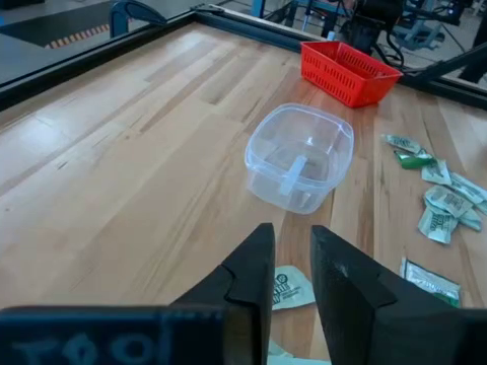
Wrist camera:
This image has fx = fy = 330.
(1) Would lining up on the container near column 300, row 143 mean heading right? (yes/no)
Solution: Yes.
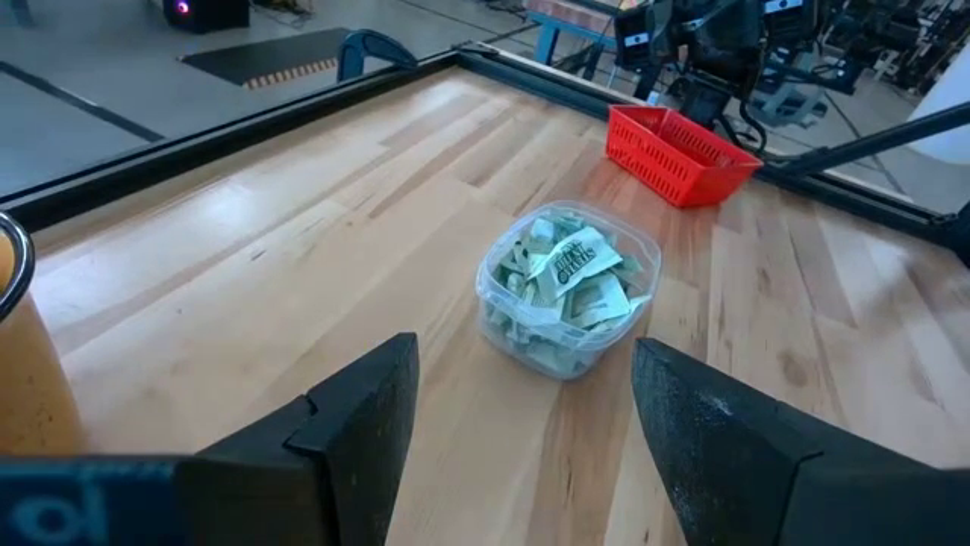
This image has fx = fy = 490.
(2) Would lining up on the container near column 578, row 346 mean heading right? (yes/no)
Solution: Yes.
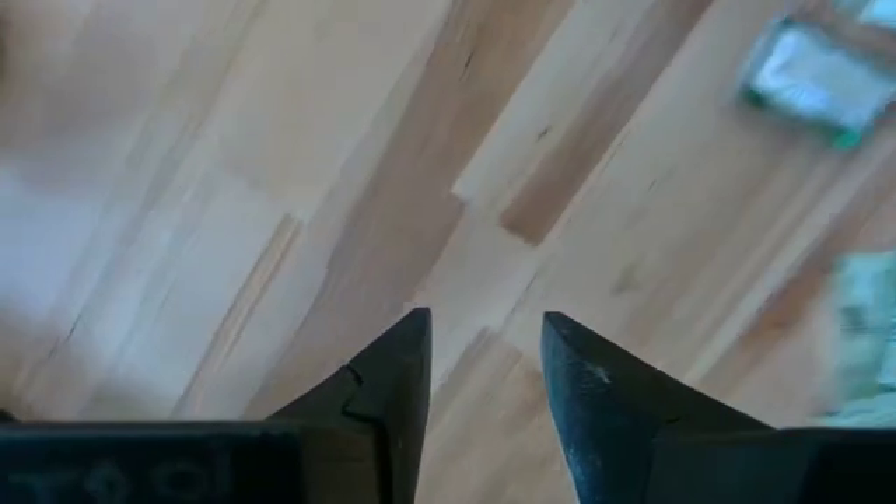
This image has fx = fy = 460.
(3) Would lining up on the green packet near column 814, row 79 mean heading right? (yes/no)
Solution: Yes.
